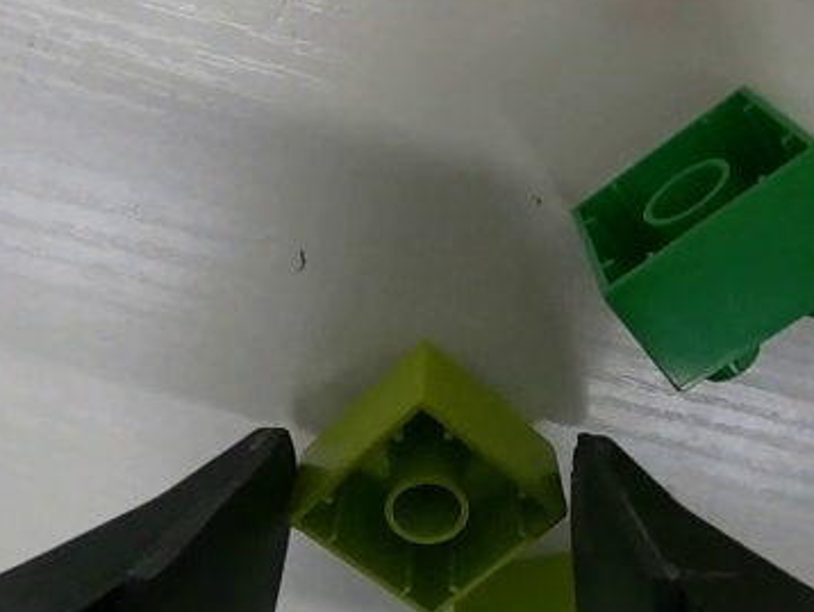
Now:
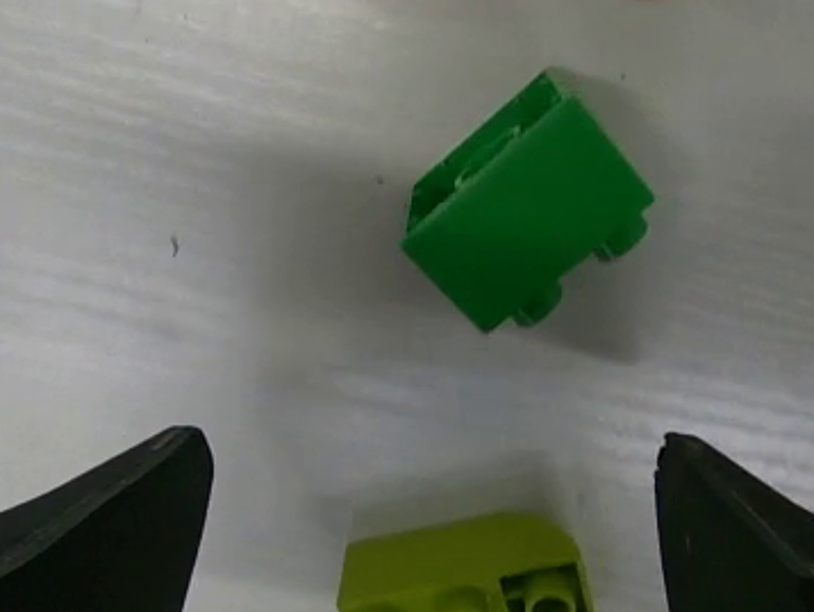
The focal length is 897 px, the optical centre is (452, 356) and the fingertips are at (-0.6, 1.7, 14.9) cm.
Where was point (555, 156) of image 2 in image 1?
[796, 212]
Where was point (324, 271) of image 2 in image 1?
[470, 300]
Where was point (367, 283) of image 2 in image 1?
[516, 313]
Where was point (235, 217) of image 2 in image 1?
[373, 233]
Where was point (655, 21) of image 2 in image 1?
out of view
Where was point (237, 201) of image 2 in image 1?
[379, 216]
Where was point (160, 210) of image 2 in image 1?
[288, 221]
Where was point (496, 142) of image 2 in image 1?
[691, 172]
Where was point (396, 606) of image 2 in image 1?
out of view
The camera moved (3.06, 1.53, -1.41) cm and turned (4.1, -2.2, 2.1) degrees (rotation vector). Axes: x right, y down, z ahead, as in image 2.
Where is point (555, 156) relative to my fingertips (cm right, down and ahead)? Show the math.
In image 1: (796, 212)
Lens distortion: small
With the camera's turn undone = (796, 212) rotated by (-4.1, 2.2, -2.1) degrees = (828, 262)
Disparity in x = 828 - 555 = 273 px
Pixels from centre = 828 - 452 = 376 px
Depth = (focal length * move right - pixels from centre * move ahead) / disparity = (897 * 3.06 - 376 * (-1.41)) / 273 = (2744.82 - (-530.16)) / 273 = 3274.98 / 273 = 12.0 cm
Right of the camera = (x - centre x) * depth / focal length = (555 - 452) * 12.0 / 897 = 1.4 cm
Down from the camera = (y - centre y) * depth / focal length = (156 - 356) * 12.0 / 897 = -2.7 cm
Offset = (right, down, depth) - fingertips = (1.4, -2.7, 12.0) - (-0.6, 1.7, 14.9) = (2.0, -4.4, -2.9) cm
Is that point where the fingertips would close? no
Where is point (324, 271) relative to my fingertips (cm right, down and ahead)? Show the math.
In image 1: (470, 300)
Lens distortion: small
With the camera's turn undone = (470, 300) rotated by (-4.1, 2.2, -2.1) degrees = (504, 363)
Disparity in x = 504 - 324 = 180 px
Pixels from centre = 504 - 452 = 52 px
Depth = (focal length * move right - pixels from centre * move ahead) / disparity = (897 * 3.06 - 52 * (-1.41)) / 180 = (2744.82 - (-73.32)) / 180 = 2818.14 / 180 = 15.7 cm
Right of the camera = (x - centre x) * depth / focal length = (324 - 452) * 15.7 / 897 = -2.2 cm
Down from the camera = (y - centre y) * depth / focal length = (271 - 356) * 15.7 / 897 = -1.5 cm
Offset = (right, down, depth) - fingertips = (-2.2, -1.5, 15.7) - (-0.6, 1.7, 14.9) = (-1.6, -3.2, 0.8) cm
Is that point where the fingertips would close? no
